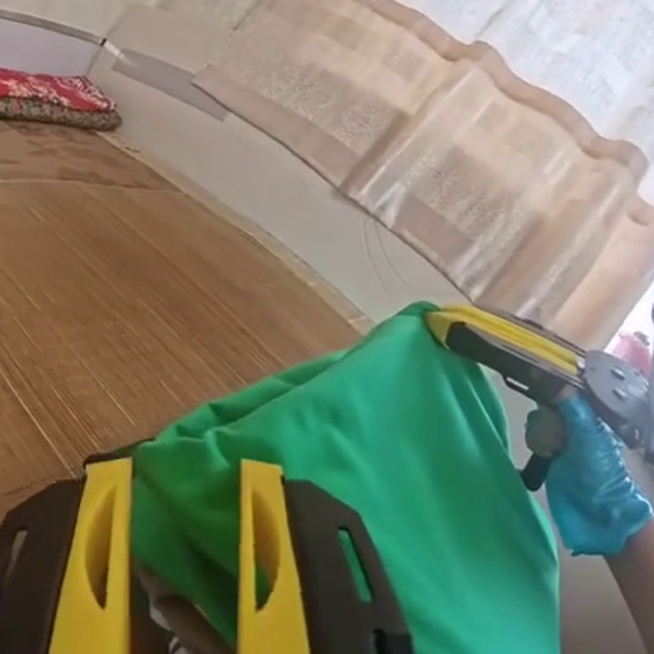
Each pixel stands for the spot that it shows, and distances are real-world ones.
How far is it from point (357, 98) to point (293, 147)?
0.819 feet

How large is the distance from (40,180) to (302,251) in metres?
0.765

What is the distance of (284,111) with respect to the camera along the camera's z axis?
135.5 cm

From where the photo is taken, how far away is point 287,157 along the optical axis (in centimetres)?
135.4

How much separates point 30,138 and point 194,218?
0.573m

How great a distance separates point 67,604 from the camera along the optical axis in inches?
2.16

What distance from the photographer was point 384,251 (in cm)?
127.2

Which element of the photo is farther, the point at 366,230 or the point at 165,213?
the point at 366,230

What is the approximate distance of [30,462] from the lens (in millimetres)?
293

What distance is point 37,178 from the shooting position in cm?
81.6

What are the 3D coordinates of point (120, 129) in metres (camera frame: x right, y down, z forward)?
(-0.747, -0.843, 1.543)

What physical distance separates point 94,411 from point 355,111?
3.995ft

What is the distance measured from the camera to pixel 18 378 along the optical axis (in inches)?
14.12

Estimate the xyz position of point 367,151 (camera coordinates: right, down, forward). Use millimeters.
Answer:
(139, -519, 1278)

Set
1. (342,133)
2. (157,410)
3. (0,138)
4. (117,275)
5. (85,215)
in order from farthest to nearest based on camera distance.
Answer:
(342,133), (0,138), (85,215), (117,275), (157,410)

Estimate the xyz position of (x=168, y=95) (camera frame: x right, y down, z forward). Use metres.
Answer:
(-0.519, -0.909, 1.484)

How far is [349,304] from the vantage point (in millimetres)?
1274

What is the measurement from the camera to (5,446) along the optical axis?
0.288 meters

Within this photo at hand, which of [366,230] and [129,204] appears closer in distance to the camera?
[129,204]

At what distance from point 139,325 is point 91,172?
70.0 centimetres

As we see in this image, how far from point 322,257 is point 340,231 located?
0.094 metres

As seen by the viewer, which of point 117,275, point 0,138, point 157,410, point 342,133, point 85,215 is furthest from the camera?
point 342,133

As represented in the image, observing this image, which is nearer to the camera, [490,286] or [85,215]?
[85,215]
